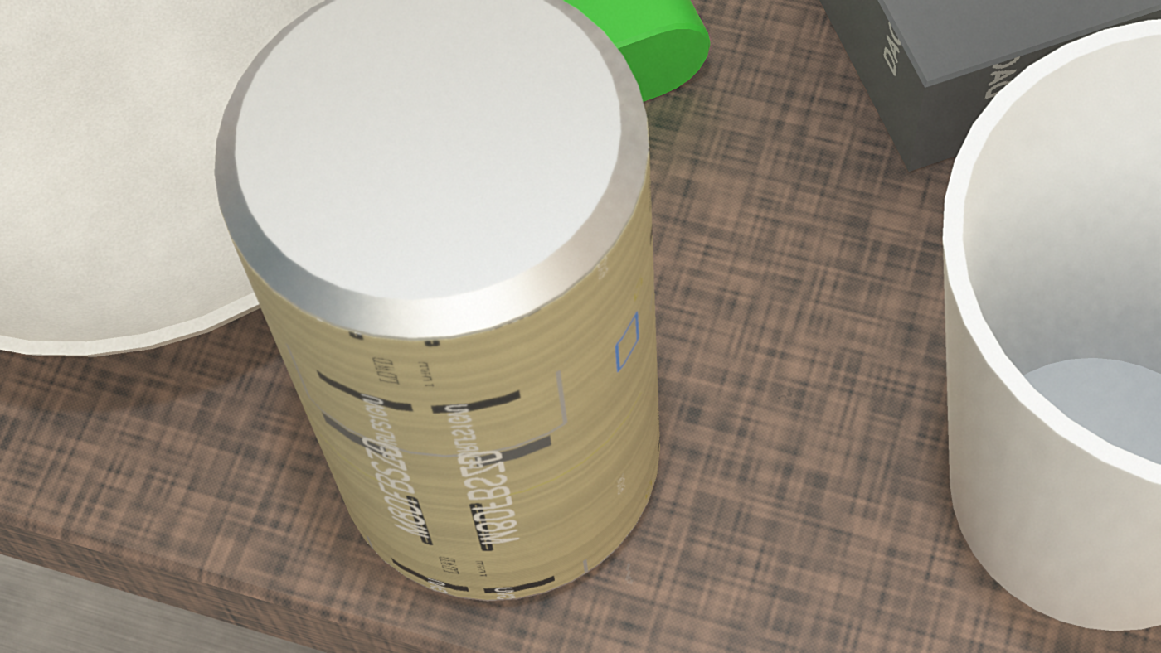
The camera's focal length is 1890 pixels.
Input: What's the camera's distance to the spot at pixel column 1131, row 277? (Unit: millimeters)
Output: approx. 367 mm
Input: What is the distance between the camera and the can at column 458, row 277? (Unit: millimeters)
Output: approx. 271 mm
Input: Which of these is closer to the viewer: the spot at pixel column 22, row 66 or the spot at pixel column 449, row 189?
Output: the spot at pixel column 449, row 189
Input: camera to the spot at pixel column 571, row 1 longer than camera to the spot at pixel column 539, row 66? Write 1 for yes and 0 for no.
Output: 1
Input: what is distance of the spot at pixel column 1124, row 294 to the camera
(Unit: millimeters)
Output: approx. 372 mm
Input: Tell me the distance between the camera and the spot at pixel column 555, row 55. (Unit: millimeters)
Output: approx. 288 mm
